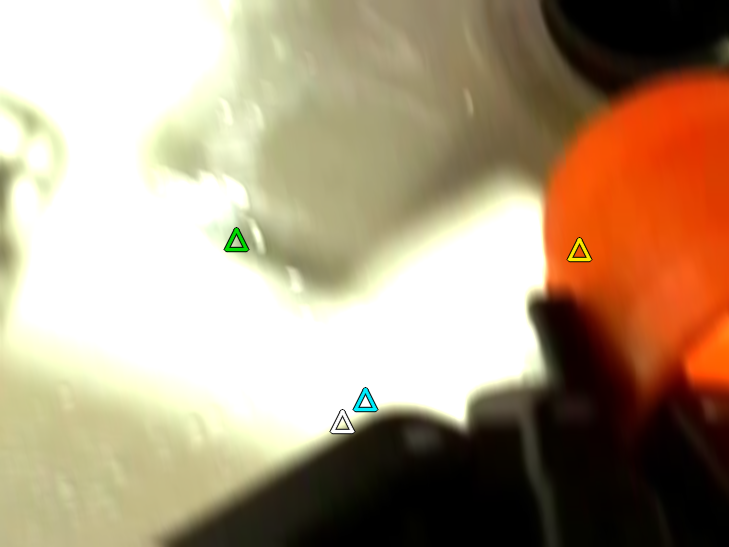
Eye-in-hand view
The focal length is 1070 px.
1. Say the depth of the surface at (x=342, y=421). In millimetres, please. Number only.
329
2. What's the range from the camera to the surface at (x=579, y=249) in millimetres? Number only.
178
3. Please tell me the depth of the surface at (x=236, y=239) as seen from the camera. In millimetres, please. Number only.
316
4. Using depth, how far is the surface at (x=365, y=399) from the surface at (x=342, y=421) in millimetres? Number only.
10
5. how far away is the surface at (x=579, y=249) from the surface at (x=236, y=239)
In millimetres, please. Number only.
156
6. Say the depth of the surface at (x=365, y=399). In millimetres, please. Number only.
332
